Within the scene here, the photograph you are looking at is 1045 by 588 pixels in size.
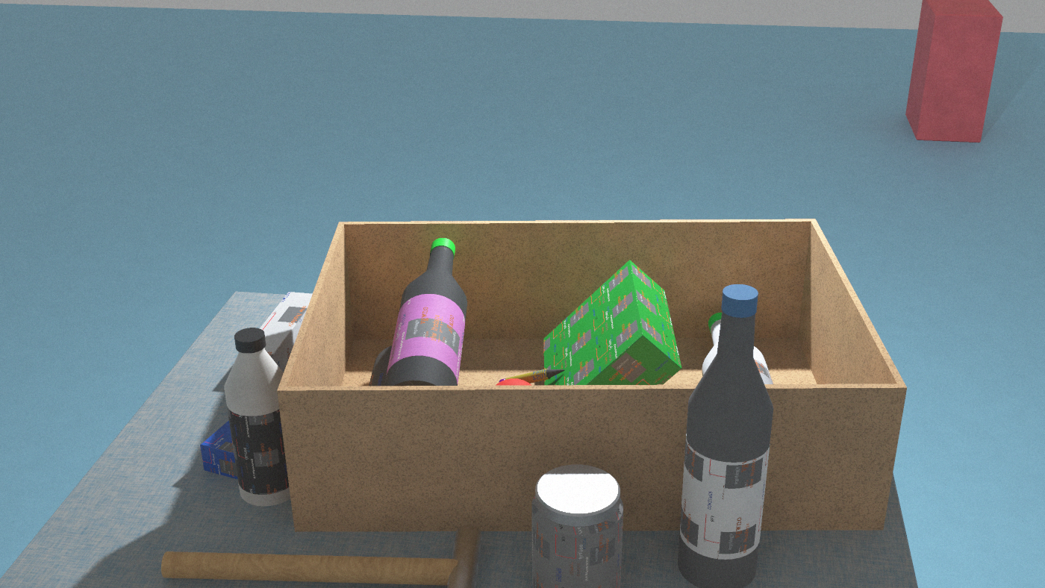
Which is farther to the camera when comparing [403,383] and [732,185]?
[732,185]

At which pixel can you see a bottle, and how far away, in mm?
(257, 421), 1174 mm

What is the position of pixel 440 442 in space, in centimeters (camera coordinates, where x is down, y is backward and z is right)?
(14.6, -113.3, -8.0)

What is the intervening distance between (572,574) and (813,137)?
11.165 ft

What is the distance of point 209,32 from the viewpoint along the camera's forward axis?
560.1 cm

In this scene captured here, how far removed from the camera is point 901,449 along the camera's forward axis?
2.46m

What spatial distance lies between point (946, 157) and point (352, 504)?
3.35 meters

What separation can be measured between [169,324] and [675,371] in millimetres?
2039

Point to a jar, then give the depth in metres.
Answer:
(577, 529), 1.027 metres

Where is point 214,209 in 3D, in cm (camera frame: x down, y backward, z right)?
(-26.7, -365.6, -97.2)

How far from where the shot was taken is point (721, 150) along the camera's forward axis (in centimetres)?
408.4

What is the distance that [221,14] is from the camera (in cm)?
591.8

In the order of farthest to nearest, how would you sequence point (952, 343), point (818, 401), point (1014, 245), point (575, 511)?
point (1014, 245), point (952, 343), point (818, 401), point (575, 511)

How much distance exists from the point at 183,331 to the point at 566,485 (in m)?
2.10

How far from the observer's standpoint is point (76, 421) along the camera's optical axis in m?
2.58

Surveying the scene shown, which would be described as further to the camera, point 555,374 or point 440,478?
point 555,374

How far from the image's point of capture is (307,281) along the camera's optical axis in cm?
319.5

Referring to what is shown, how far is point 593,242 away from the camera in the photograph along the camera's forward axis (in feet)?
4.81

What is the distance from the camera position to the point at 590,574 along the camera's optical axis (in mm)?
1047
